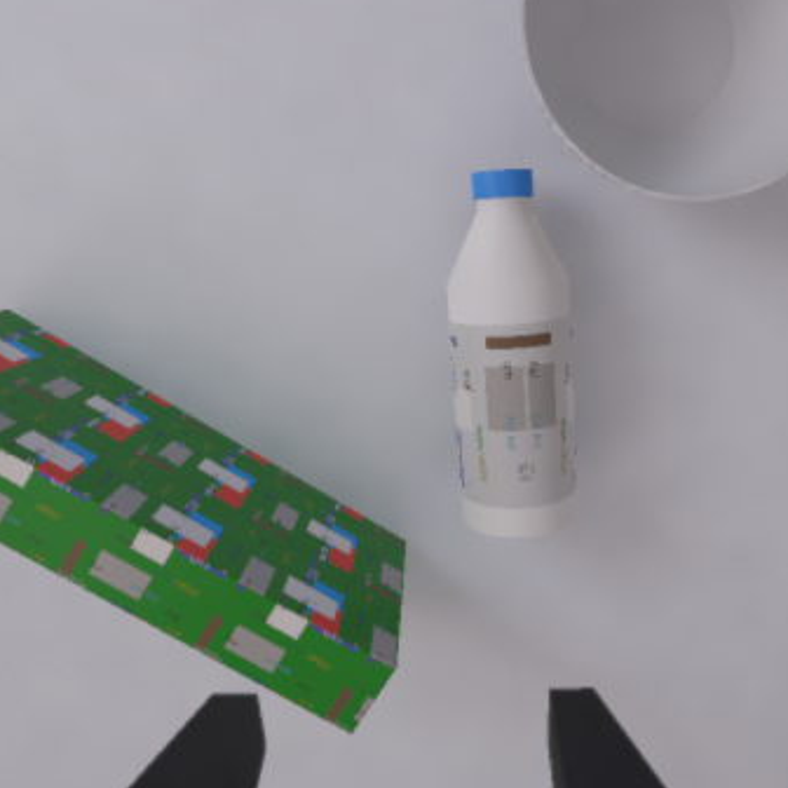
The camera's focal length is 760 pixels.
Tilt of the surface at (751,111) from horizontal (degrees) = 54°
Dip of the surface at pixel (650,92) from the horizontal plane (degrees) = 0°
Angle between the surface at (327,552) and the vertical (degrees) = 0°
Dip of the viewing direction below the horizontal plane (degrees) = 76°
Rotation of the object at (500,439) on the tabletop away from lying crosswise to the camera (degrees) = 85°
